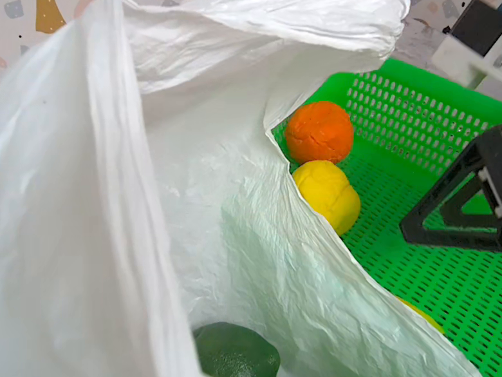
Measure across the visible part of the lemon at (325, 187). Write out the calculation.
Physical span ≈ 6.4 cm
Edges: (303, 165), (356, 219)
Apparent span = √((356 - 303)² + (219 - 165)²) = 76 px
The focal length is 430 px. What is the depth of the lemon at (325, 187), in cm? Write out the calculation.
Distance from the camera = focal length · physical span / apparent span = 430 · 6.4 / 76 = 36.2 cm
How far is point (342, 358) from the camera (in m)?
0.249
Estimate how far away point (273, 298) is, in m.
0.274
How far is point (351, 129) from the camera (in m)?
0.461
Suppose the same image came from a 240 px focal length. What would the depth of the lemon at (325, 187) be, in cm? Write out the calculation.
Distance from the camera = focal length · physical span / apparent span = 240 · 6.4 / 76 = 20.2 cm
